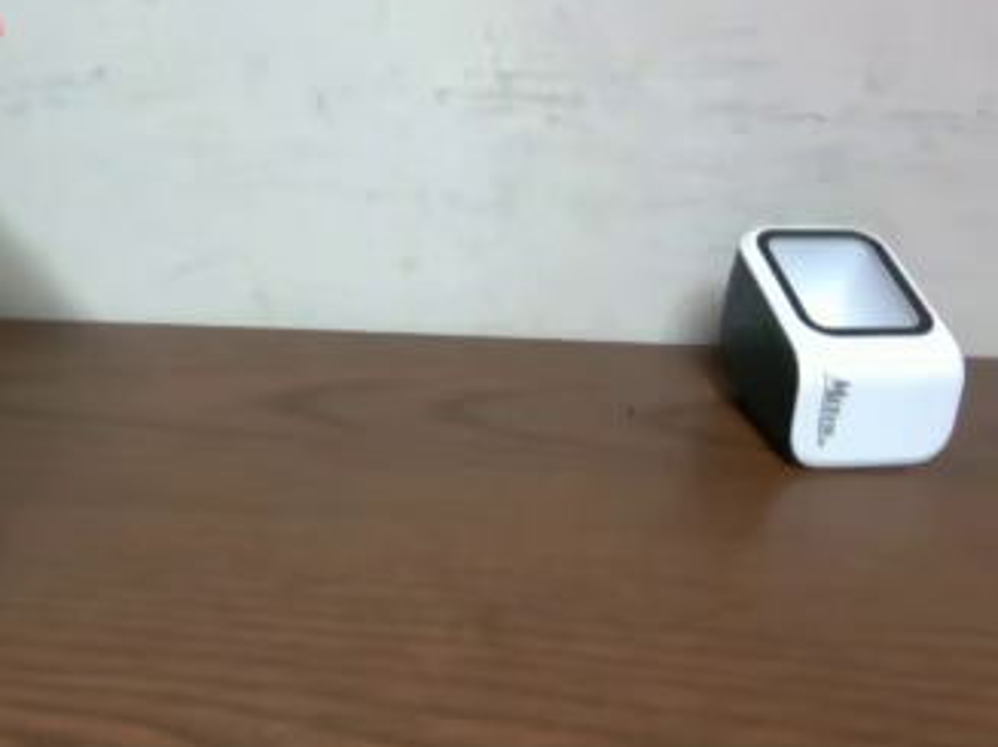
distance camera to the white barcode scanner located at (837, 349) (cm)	46.6
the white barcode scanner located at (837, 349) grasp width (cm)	11.3
